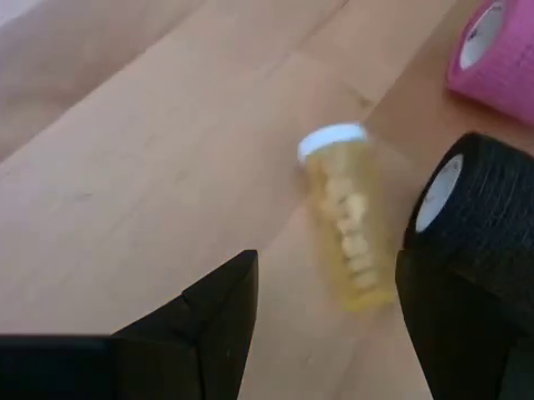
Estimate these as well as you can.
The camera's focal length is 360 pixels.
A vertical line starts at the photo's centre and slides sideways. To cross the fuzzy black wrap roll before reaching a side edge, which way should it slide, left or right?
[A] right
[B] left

A

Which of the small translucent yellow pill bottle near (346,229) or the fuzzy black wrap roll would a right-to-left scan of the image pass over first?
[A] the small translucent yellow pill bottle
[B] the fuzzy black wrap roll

B

